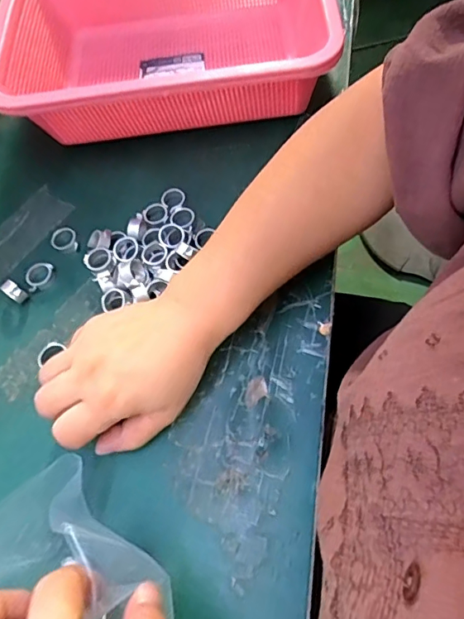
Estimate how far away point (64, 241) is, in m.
0.415
